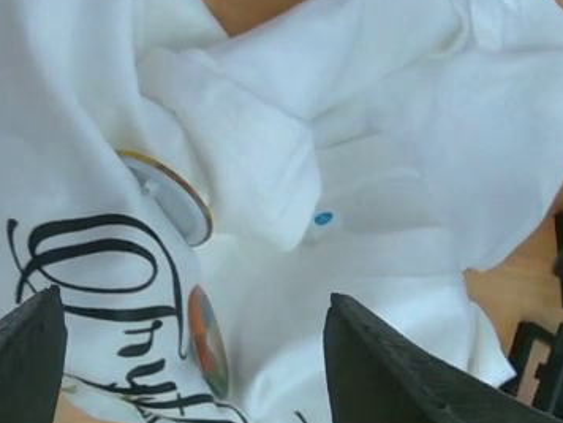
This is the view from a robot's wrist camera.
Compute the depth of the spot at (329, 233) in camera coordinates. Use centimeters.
30.3
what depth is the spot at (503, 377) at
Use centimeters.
30.0
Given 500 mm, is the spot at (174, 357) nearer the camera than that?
Yep
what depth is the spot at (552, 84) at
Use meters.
0.476
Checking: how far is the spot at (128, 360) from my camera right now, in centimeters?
20.4
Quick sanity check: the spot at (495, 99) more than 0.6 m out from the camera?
Nope
